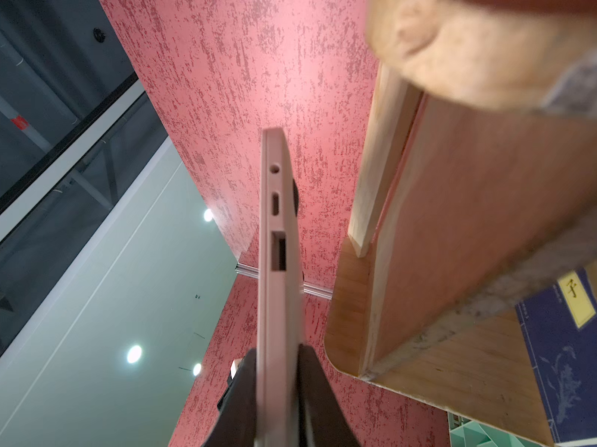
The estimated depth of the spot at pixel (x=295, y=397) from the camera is 7.1 cm.
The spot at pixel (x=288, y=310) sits 7.5 cm from the camera.
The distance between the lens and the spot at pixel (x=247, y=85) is 43.4 cm.
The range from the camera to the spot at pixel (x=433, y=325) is 13.5 cm.
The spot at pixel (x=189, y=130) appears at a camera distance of 55.7 cm.
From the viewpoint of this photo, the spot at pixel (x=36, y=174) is 122.1 cm away.
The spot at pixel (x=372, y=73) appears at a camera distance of 37.4 cm.
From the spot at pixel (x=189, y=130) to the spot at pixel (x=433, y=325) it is 58.7 cm.
